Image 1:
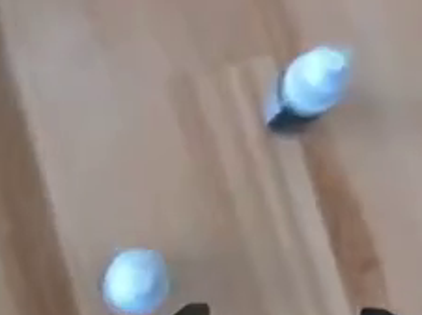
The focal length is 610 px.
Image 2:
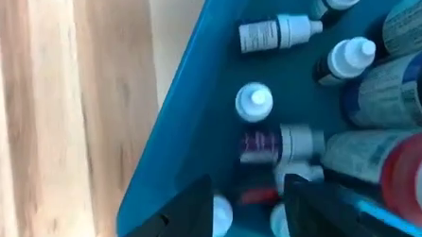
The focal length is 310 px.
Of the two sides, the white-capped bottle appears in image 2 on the right.
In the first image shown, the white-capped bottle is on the right.
